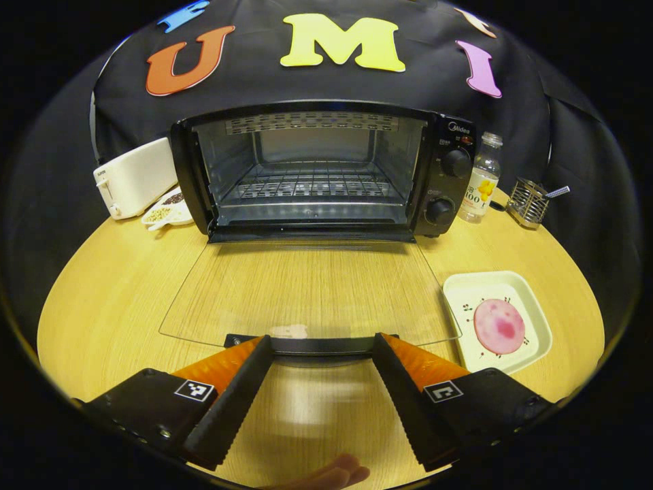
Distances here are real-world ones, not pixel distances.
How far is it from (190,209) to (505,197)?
28.48 inches

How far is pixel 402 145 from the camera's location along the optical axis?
0.25 meters

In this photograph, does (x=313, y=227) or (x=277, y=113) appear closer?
(x=277, y=113)

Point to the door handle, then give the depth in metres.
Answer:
(315, 344), 0.154 metres

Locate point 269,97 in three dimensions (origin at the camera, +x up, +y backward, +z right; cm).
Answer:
(42.9, -42.2, -14.5)

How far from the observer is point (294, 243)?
292mm

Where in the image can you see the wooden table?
(111, 300)

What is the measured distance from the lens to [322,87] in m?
0.41

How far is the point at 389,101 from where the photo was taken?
17.38 inches

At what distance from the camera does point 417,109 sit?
164 mm

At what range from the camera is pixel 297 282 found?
0.24 meters

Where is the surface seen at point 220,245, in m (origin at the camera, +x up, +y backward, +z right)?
(0.000, -0.290, -0.155)

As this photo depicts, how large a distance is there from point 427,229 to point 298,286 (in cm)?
18.3

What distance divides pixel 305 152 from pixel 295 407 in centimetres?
46.3

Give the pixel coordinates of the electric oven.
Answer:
(330, 169)

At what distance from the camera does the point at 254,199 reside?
292 mm

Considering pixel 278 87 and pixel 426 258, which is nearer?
pixel 426 258

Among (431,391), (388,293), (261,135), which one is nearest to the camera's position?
(431,391)

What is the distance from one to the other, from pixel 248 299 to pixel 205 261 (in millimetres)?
101

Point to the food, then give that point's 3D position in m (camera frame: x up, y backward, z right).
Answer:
(499, 327), at (-0.101, -0.165, 0.190)

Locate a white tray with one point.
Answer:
(532,305)

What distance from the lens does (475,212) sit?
0.32 meters
